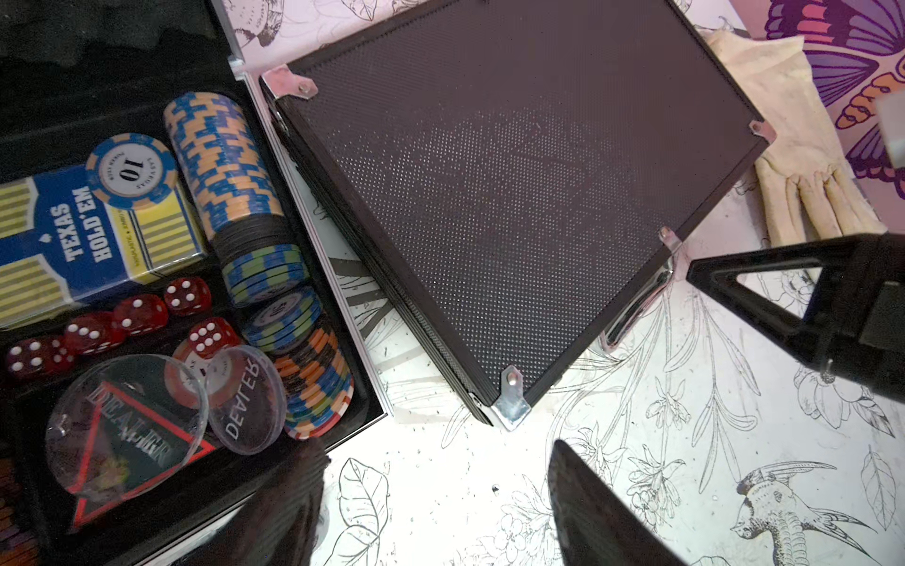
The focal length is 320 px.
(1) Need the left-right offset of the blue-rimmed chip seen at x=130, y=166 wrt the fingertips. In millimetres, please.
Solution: 157 mm to the left
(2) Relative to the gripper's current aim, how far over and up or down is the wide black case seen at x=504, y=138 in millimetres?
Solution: 38 mm to the right, then 73 mm up
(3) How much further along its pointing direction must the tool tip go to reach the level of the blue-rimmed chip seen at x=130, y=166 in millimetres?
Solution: 107 mm
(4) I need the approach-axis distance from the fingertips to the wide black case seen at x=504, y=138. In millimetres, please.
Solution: 131 mm
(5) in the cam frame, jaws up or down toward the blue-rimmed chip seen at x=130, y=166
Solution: Up
